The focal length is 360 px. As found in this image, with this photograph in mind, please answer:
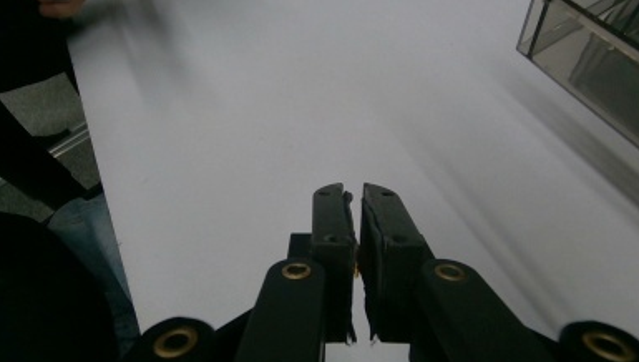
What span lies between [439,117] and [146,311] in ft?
0.70

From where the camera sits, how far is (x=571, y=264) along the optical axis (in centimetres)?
17.0

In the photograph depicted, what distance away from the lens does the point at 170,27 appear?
1.067 feet

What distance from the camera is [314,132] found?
238mm

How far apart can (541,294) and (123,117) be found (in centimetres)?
30.9

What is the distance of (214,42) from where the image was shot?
0.987 feet

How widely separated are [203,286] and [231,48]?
0.617 ft

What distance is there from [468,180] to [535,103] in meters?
0.06

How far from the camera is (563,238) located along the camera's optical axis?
176mm

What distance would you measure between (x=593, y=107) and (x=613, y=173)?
0.08 meters

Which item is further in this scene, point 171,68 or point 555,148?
point 171,68

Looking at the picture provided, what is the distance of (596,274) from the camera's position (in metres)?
0.17

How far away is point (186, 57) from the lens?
302 millimetres

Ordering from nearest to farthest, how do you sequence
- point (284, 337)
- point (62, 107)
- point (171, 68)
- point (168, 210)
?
point (284, 337) → point (168, 210) → point (171, 68) → point (62, 107)

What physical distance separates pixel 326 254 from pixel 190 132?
218 millimetres

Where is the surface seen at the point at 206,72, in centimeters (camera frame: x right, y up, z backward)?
(-9.1, 8.7, -28.8)

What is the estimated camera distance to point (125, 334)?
33.4cm

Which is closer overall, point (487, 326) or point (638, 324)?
point (487, 326)

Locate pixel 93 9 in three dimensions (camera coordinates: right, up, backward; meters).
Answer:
(-0.235, 0.179, -0.371)

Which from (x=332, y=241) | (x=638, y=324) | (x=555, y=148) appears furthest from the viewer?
(x=555, y=148)

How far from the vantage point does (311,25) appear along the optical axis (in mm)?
281

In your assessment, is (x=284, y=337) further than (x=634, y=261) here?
No

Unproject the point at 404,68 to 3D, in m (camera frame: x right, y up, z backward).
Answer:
(0.056, 0.075, -0.242)
